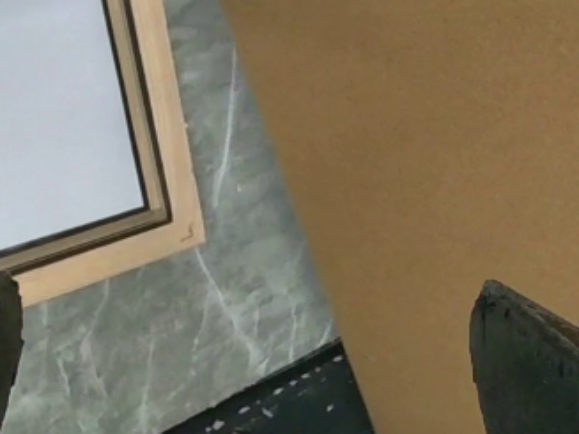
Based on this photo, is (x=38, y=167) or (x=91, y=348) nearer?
(x=38, y=167)

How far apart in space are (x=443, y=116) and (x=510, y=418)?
0.157 meters

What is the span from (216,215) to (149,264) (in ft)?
0.138

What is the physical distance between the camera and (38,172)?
0.325 m

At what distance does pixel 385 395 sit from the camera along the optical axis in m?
0.416

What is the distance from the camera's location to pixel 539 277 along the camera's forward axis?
0.925 ft

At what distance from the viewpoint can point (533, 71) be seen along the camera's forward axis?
9.23 inches

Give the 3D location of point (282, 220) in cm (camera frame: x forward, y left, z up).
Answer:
(40.6, 0.4, -0.2)

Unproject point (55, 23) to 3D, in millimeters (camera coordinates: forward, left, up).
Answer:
(318, 98, 81)

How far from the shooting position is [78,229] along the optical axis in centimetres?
33.8

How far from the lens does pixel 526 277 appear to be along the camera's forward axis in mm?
287

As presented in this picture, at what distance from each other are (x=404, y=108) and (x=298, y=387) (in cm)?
21.4

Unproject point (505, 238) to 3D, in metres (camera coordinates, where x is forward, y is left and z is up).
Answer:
(0.283, -0.080, -0.008)

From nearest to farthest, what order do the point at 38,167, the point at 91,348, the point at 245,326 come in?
the point at 38,167 → the point at 91,348 → the point at 245,326

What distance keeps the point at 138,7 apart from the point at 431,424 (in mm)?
255

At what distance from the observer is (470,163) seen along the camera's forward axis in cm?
27.1

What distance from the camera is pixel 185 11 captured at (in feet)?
1.152

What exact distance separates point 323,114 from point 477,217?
0.070 metres

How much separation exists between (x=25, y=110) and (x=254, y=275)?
0.478ft

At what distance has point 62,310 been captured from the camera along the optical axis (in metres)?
0.348

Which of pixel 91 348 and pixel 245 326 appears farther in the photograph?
pixel 245 326

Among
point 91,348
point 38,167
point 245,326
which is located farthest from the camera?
point 245,326
